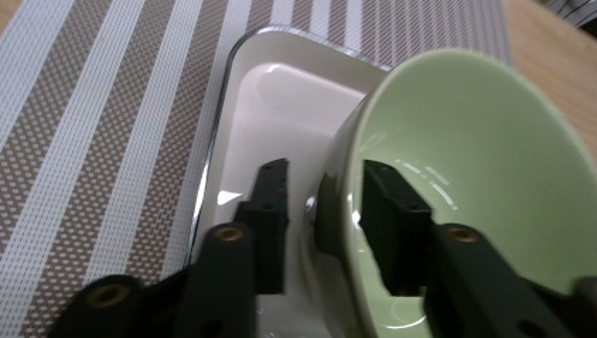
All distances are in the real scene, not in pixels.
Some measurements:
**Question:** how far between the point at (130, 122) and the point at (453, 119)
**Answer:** ~13.3 centimeters

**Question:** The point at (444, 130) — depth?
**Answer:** ~13.2 centimeters

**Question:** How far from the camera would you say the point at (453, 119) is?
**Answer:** ~13.2 centimeters

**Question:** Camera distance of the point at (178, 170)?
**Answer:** ~12.1 centimeters

